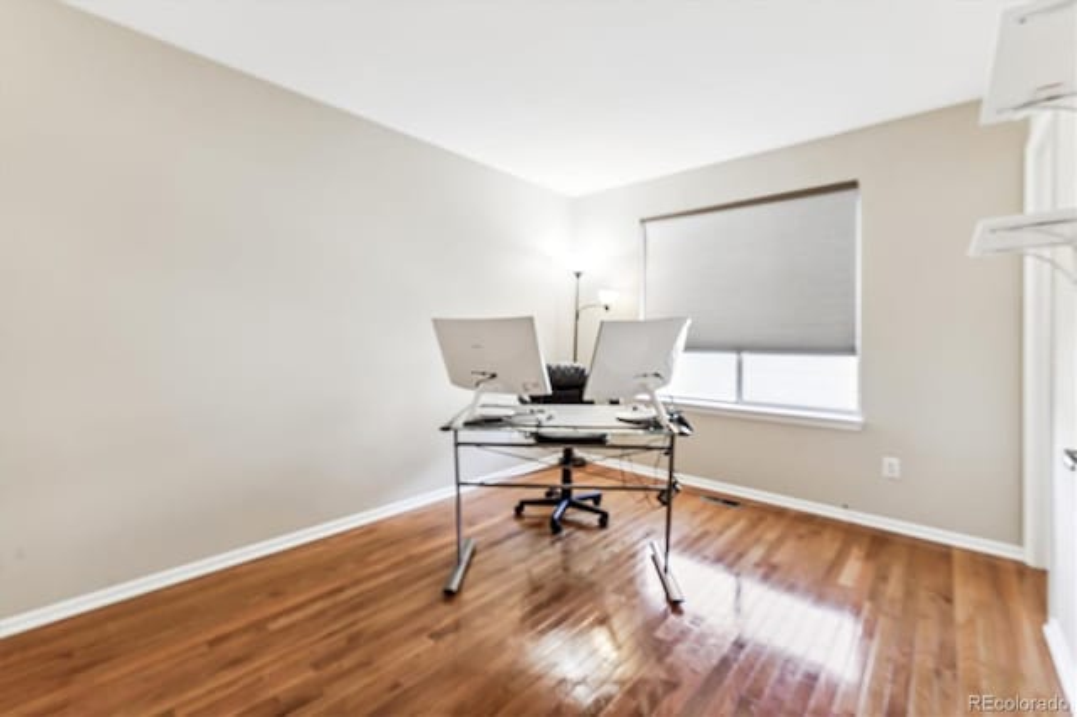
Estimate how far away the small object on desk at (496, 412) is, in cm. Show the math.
Edges: (475, 411), (516, 411)
Actual size ≈ 22.2 cm
Apparent size = 516 − 475 = 41 px
Focal length ≈ 480 px
Depth = focal length × actual size ÷ apparent size = 480 × 22.2 ÷ 41 = 259.9 cm
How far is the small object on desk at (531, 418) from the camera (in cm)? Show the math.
Edges: (509, 419), (553, 416)
Actual size ≈ 23.2 cm
Apparent size = √((553 − 509)² + (419 − 416)²) = 44 px
Depth = focal length × actual size ÷ apparent size = 480 × 23.2 ÷ 44 = 253.1 cm
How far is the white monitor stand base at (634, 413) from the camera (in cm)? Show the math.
Edges: (615, 415), (656, 415)
Actual size ≈ 21.8 cm
Apparent size = 656 − 615 = 41 px
Depth = focal length × actual size ÷ apparent size = 480 × 21.8 ÷ 41 = 255.2 cm
